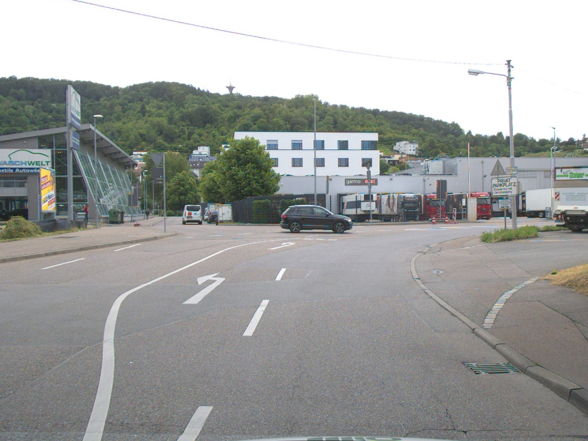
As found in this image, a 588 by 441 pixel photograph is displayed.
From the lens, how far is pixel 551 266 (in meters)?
15.2

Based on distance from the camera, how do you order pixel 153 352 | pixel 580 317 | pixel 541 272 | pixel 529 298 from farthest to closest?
pixel 541 272 > pixel 529 298 > pixel 580 317 > pixel 153 352

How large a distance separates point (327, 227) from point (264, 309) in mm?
26644

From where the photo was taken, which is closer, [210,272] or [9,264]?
[210,272]

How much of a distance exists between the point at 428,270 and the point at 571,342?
890 centimetres

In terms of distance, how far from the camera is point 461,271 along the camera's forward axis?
49.3 feet

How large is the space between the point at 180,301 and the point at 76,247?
13.3 m

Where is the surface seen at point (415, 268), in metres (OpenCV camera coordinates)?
(3.30, 1.25, 16.05)

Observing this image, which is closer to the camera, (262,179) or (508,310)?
(508,310)

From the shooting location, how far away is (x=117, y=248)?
75.4 ft

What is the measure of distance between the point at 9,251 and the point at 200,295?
1231cm

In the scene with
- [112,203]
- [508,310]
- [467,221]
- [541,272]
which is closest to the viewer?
[508,310]

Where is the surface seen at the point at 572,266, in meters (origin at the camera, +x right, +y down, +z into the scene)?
(6.82, 1.09, 14.24)

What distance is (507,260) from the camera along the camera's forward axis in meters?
17.7

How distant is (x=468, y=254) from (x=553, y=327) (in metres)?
14.0

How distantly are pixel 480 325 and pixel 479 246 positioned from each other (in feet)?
55.6

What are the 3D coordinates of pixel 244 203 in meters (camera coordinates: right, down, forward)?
(-4.43, -1.50, 53.42)

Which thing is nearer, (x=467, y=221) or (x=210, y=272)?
(x=210, y=272)

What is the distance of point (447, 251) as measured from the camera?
22.6 m

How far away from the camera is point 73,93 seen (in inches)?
1761

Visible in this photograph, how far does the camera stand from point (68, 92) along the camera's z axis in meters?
43.6

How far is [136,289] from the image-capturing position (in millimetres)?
11812

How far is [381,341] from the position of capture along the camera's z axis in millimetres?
7143
